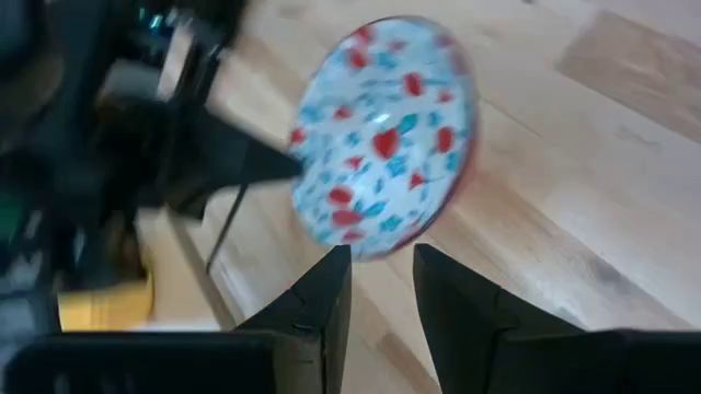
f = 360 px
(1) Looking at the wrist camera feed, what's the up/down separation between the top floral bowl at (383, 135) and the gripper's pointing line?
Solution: 19 millimetres up
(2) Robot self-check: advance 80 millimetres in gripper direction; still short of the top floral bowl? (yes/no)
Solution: yes
